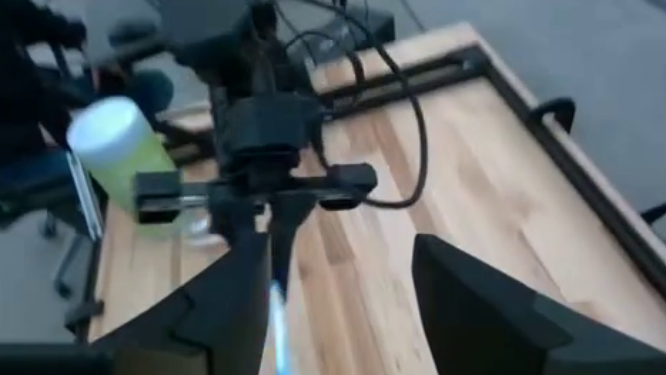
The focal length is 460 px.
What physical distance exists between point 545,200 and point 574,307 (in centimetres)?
16.0

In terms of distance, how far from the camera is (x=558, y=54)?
2194 mm

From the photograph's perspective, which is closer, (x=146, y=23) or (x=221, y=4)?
(x=221, y=4)

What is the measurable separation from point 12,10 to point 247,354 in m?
1.68

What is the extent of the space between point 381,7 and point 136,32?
1.97 m

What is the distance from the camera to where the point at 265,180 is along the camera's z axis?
0.33 meters

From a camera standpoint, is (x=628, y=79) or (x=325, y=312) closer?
(x=325, y=312)

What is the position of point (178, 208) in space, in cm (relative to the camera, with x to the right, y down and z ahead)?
(-11.5, 1.6, 33.6)

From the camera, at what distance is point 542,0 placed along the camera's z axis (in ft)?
8.18

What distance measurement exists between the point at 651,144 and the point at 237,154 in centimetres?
191.1

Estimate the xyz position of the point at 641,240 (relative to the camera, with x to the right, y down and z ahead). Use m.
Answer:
(0.379, 0.065, 0.601)

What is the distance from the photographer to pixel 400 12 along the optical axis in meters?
2.68

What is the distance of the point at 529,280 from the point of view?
0.60 metres

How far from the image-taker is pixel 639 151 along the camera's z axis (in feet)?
5.81

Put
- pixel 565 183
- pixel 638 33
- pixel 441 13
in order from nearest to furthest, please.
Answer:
pixel 565 183, pixel 638 33, pixel 441 13

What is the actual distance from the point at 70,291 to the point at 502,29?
2.35m

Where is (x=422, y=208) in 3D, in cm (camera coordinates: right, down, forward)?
(13.0, 3.1, 69.6)

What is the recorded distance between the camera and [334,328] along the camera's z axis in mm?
599

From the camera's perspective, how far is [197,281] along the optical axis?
0.255 feet

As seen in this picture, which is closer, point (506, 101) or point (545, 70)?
point (506, 101)

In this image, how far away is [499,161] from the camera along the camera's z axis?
2.395 ft

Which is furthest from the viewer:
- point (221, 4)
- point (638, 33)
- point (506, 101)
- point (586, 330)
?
point (638, 33)

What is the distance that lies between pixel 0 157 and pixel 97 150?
15.38 inches
